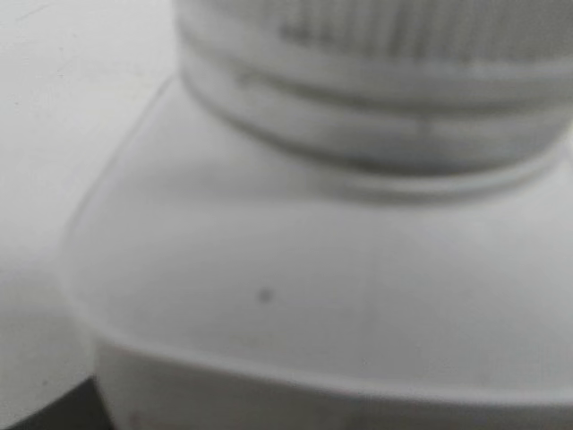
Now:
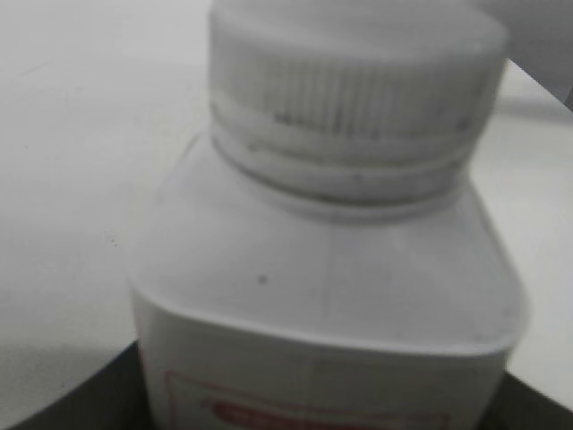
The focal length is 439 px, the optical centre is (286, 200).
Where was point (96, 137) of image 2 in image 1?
[95, 85]
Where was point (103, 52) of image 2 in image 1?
out of view
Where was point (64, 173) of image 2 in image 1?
[59, 126]
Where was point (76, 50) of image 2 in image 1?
out of view
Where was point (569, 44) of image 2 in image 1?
out of view
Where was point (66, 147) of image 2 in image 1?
[62, 97]
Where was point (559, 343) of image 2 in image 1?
out of view
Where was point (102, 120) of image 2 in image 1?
[102, 65]
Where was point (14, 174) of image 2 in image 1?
[5, 128]
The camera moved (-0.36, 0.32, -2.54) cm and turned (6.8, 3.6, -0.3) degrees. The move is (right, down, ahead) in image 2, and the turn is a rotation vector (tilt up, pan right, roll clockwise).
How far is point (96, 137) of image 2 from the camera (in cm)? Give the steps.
In image 1: (95, 85)
Lens distortion: small
Corrected for the turn = (95, 85) rotated by (-6.8, -3.6, 0.3) degrees = (67, 136)
Parallax in x = 67 - 96 = -29 px
Pixels from centre = 67 - 286 = -219 px
Depth = (focal length · move right - pixels from centre · move ahead) / parallax = (439 · (-0.36) - (-219) · (-2.54)) / (-29) = (-158.04 - 556.26) / (-29) = -714.3 / (-29) = 24.6 cm
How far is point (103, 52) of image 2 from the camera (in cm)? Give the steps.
In image 1: out of view, so can't triangulate
Depth ≈ 34.5 cm
